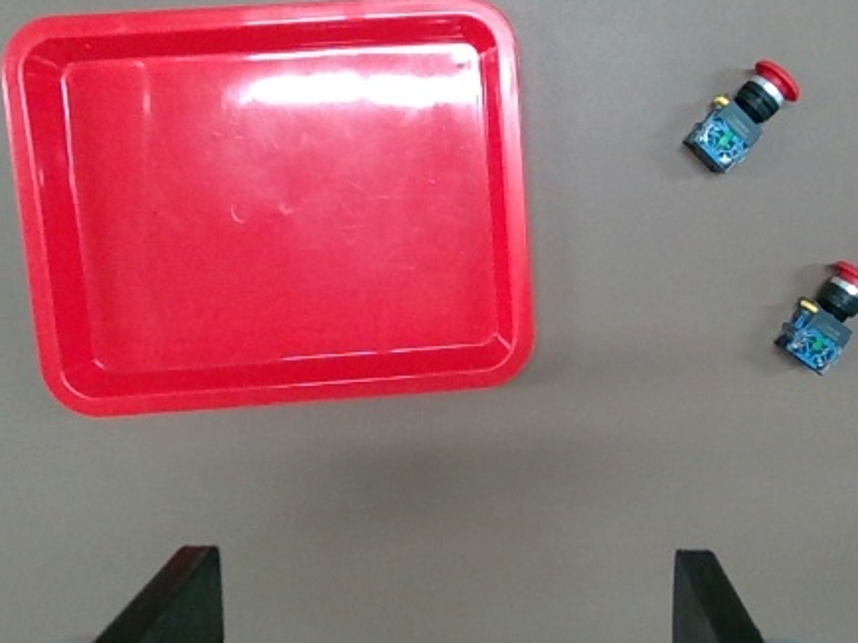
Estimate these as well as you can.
| the red tray width (real) (centimetres) | 33.0 |
